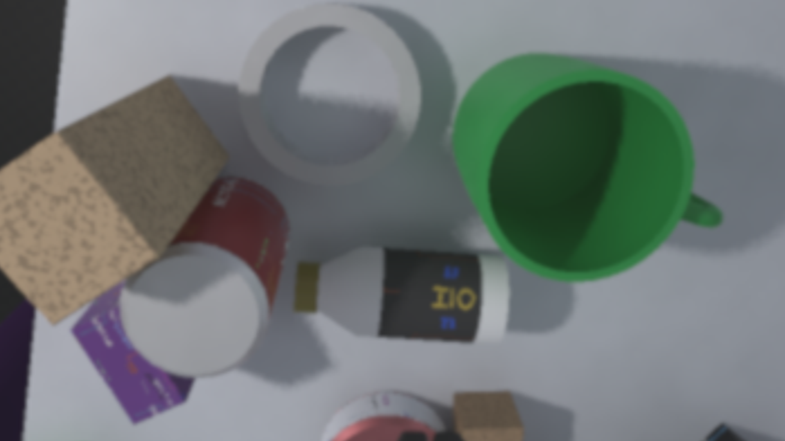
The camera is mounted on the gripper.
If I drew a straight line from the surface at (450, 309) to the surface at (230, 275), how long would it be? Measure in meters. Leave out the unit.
0.14

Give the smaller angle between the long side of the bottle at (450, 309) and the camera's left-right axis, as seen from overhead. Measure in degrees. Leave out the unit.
5

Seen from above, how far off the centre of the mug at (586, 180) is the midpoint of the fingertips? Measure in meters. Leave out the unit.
0.09

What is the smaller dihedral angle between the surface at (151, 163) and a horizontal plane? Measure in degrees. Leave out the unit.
90

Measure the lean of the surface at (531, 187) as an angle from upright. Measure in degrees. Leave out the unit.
90

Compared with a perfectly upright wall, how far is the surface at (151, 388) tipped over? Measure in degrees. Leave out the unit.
90

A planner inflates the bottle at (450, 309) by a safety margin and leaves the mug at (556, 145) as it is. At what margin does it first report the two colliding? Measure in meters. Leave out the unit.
0.02

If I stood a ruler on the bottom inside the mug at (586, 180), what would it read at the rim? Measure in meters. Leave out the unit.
0.10

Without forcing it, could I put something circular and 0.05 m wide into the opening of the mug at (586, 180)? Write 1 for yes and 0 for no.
1

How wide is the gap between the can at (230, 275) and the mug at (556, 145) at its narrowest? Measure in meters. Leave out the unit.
0.10

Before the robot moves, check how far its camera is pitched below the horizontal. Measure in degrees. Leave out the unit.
72

